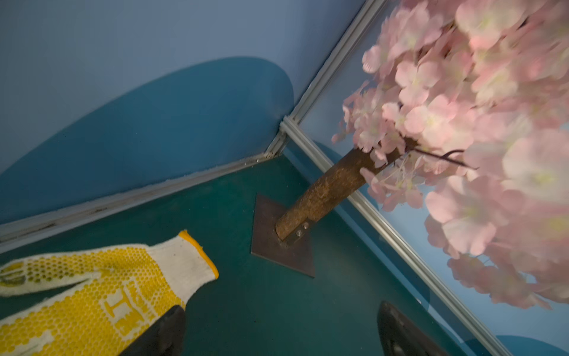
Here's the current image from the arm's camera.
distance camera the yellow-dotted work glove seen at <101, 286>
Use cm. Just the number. 18.6
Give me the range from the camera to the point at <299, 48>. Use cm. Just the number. 36.0
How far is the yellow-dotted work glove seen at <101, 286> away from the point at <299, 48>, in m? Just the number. 0.422
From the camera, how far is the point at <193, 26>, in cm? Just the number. 20.4
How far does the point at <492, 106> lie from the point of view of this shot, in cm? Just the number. 15.9
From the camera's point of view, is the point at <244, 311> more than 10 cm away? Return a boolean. true
